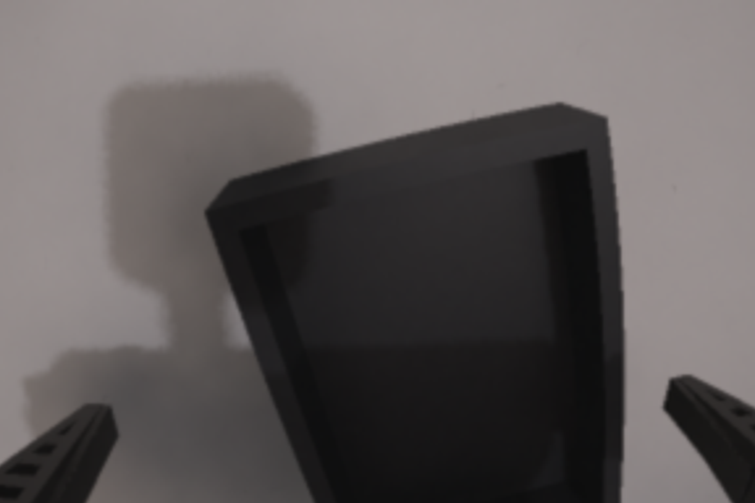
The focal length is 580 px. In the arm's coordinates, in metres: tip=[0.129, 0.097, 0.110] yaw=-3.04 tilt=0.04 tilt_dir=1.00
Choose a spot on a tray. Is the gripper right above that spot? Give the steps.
Tray: at (441, 339)
Where the gripper would land: (386, 304)
Gap right in the picture ≈ 0.014 m
Gap up in the picture ≈ -0.010 m
Picture right, in the arm's axes = (cos(yaw), sin(yaw)) = (cos(-3.04), sin(-3.04)) = (-0.995, -0.101)
Picture up, in the arm's axes = (-sin(yaw), cos(yaw)) = (0.101, -0.995)
Move = gap right · picture right + gap up · picture up = 0.014 · (-0.995, -0.101) + (-0.010) · (0.101, -0.995) = (-0.015, 0.009) m
Target = tip + move = (0.129, 0.097) + (-0.015, 0.009) = (0.114, 0.106) m
Length of the move = √((-0.015)² + 0.009²) = 0.017 m
Lined up (within 0.02 m)? 0.017 < 0.02, so yes
